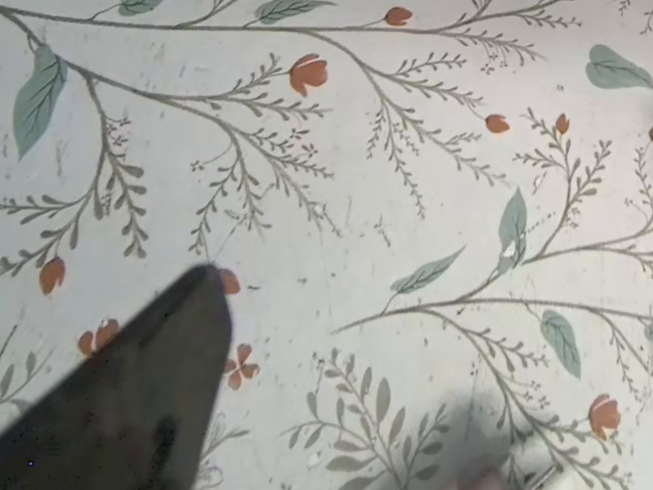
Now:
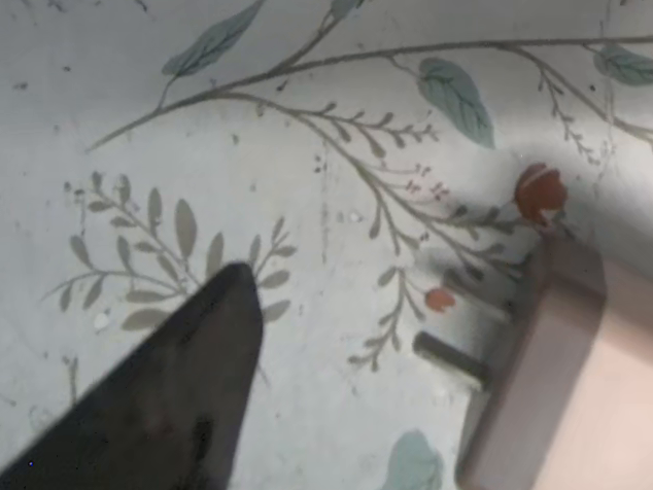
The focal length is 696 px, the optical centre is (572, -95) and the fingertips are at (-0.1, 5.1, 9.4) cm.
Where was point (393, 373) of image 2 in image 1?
out of view
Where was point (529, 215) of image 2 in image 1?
[596, 430]
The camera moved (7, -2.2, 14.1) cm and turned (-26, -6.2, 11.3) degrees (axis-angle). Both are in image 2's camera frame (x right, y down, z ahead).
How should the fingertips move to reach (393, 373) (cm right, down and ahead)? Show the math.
In image 1: out of view, so can't triangulate
Estimated depth ≈ 15.2 cm
Right of the camera ≈ -3.9 cm
Down from the camera ≈ 9.6 cm
Offset = (right, down, depth) - fingertips = (-3.9, 9.6, 15.2) - (-0.1, 5.1, 9.4) = (-3.8, 4.5, 5.8) cm
Between the fingers? no
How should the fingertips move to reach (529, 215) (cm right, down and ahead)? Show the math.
In image 1: (596, 430)
Lens distortion: small
With the camera's turn undone = (596, 430) rotated by (26, 6.2, -11.3) degrees = (718, 28)
Shift in x = 718 - 529 = 189 px
Pixels from centre = 718 - 572 = 146 px
Depth = (focal length * move right - pixels from centre * move ahead) / shift = (696 * 7 - 146 * 14.1) / 189 = (4872 - 2058.6) / 189 = 2813.4 / 189 = 14.9 cm
Right of the camera ≈ -0.9 cm
Down from the camera ≈ 6.2 cm
Offset = (right, down, depth) - fingertips = (-0.9, 6.2, 14.9) - (-0.1, 5.1, 9.4) = (-0.8, 1.1, 5.5) cm
Between the fingers? no
